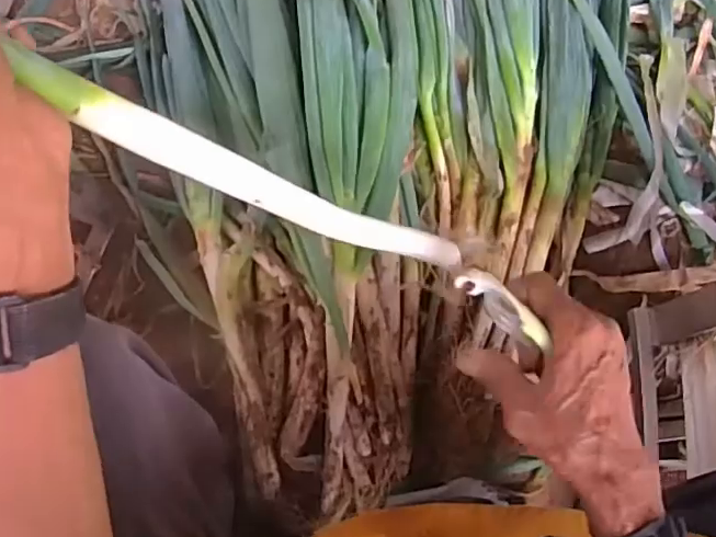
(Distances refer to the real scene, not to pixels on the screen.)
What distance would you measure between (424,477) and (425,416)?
0.247 ft

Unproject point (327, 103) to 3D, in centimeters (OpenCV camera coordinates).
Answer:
(-2.7, -16.9, 68.7)

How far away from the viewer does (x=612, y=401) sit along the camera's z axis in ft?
1.22

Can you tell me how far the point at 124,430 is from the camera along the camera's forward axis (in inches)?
11.20

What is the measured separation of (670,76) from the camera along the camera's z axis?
96.5cm

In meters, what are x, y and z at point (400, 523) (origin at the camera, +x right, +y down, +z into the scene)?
(0.045, 0.208, 0.537)

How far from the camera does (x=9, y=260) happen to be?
20.6 centimetres

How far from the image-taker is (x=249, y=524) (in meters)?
0.68

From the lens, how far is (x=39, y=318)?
211mm

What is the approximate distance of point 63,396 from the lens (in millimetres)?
228

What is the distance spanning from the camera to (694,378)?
647 mm

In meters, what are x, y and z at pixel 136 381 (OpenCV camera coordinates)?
(-0.103, 0.054, 0.303)

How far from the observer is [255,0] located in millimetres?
735
